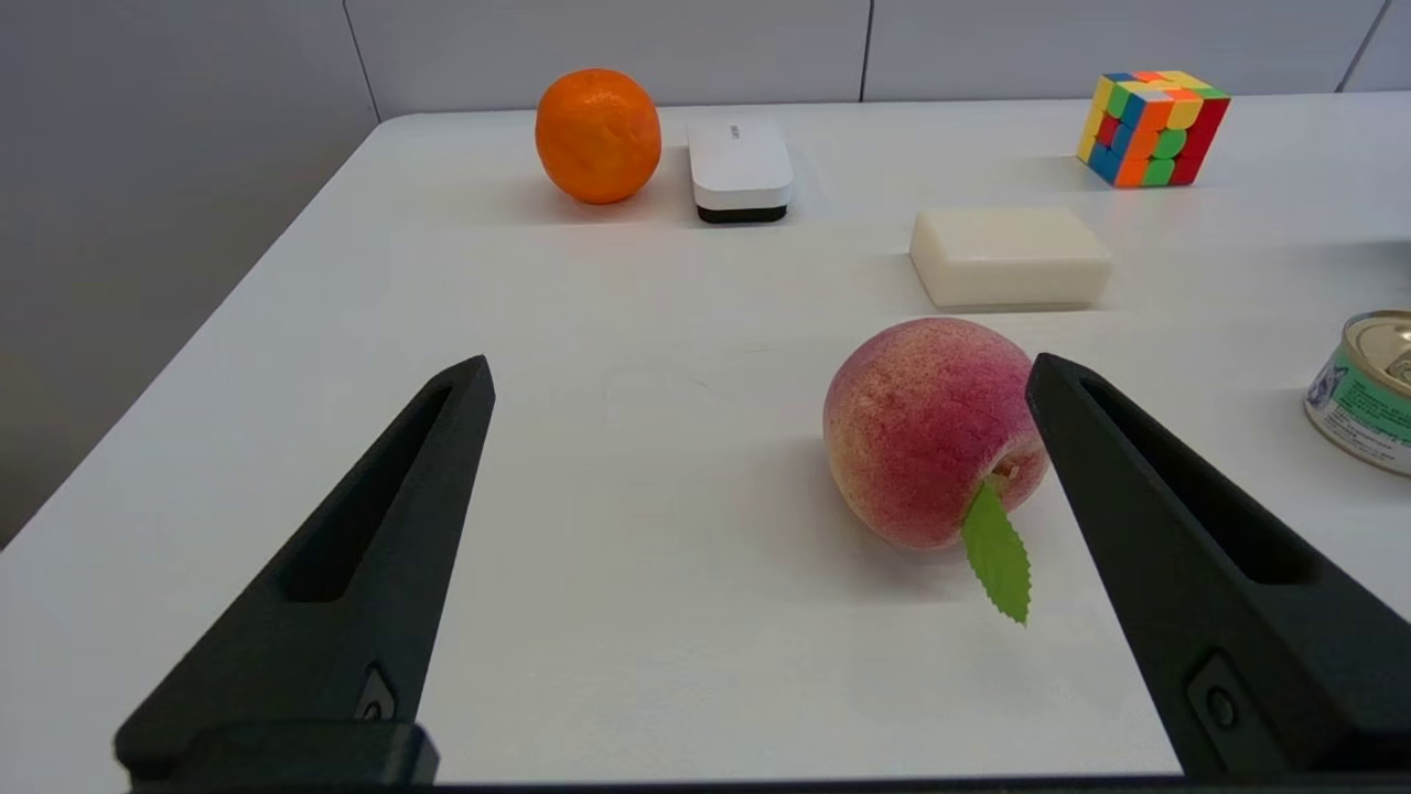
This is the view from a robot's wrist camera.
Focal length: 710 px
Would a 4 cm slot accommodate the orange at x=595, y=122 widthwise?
nope
